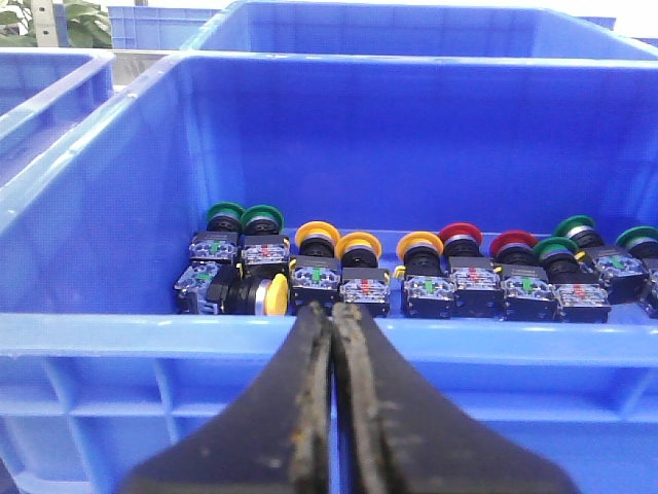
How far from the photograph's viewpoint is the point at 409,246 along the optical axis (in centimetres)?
40.6

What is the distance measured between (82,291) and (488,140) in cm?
32.4

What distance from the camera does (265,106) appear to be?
1.334 feet

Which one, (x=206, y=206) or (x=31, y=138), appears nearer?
(x=31, y=138)

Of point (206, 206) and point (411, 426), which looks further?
point (206, 206)

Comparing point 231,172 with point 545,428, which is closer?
point 545,428

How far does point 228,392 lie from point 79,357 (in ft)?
0.141

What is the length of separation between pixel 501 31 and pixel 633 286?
417 mm

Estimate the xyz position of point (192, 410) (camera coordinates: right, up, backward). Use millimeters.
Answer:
(-41, -55, -152)

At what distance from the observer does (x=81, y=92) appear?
33.8 cm

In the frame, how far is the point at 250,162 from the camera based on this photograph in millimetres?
431

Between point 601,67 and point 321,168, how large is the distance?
9.12 inches

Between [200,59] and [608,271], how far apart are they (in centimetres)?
34.5

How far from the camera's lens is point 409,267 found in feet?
1.250

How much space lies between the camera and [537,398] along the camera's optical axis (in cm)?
15.8

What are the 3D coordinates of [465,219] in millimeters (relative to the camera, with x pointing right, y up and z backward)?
(123, 6, -461)

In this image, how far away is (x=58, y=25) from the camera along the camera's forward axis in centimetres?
114.9

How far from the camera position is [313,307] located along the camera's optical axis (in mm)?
113

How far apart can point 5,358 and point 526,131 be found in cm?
38.9

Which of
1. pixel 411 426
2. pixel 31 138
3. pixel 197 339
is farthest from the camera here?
pixel 31 138

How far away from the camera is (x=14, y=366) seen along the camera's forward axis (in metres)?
0.147

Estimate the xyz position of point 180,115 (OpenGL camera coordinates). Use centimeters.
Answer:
(-11.3, 8.4, -38.4)

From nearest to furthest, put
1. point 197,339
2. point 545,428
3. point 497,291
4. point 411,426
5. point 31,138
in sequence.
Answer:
point 411,426 → point 197,339 → point 545,428 → point 31,138 → point 497,291
